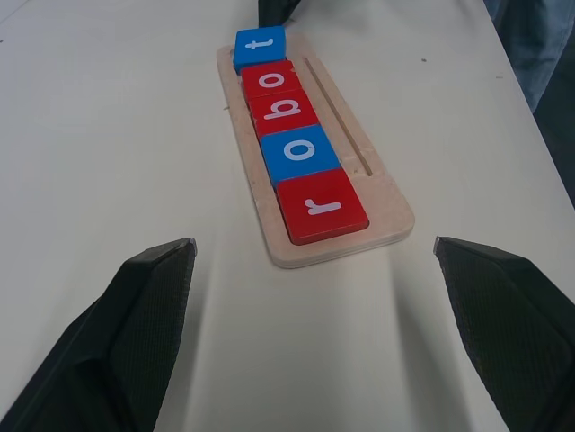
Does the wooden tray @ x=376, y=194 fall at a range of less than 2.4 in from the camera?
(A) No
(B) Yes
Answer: (A) No
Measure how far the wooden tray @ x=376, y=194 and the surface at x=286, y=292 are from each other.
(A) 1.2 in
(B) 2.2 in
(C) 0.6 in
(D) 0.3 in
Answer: (B) 2.2 in
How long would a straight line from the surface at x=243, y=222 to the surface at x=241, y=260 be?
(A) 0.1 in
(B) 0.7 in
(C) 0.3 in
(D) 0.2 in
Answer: (B) 0.7 in
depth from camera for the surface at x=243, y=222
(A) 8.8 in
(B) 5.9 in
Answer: (B) 5.9 in
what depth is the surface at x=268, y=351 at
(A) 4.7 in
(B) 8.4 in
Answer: (A) 4.7 in
